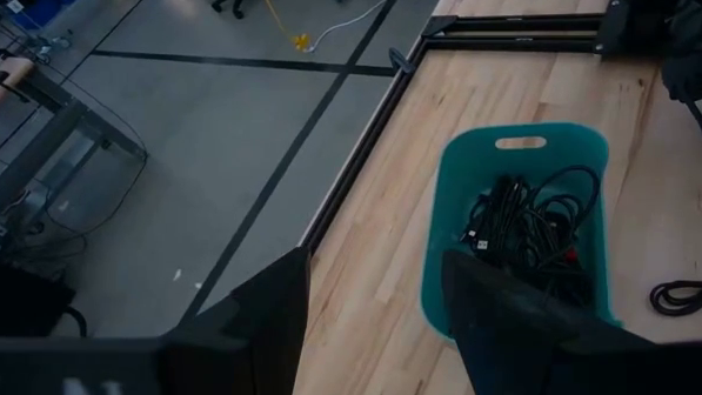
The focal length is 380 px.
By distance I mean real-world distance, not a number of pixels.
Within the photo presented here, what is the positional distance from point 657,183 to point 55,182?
133.47 inches

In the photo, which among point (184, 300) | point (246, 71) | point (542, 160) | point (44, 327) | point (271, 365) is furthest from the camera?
point (246, 71)

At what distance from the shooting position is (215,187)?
2.233 meters

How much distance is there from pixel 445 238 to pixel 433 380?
0.593 ft

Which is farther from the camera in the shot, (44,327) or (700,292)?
(44,327)

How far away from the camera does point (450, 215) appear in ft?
1.737

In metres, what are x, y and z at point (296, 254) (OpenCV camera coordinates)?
(-0.014, 0.015, 0.098)

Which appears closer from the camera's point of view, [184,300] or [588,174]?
[588,174]

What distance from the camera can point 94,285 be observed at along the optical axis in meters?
2.193

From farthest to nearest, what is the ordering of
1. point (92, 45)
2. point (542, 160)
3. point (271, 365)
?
point (92, 45) → point (542, 160) → point (271, 365)

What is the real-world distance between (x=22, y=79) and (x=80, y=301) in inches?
54.13

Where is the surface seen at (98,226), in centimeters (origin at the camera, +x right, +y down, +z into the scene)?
(-167.6, 19.1, 248.4)

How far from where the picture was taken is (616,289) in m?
0.452

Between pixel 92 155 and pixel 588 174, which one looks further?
pixel 92 155

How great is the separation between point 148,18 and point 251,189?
10.686 feet

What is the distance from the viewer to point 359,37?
8.143 ft

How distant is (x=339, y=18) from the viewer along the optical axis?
269.1 cm

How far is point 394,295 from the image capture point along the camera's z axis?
1.815 ft

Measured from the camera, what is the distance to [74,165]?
2730 millimetres

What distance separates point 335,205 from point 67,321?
223.7 cm

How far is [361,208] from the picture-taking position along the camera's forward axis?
65.7cm

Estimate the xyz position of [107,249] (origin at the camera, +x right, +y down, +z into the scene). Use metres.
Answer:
(-1.505, 0.324, 2.316)

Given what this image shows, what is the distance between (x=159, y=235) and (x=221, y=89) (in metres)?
1.178
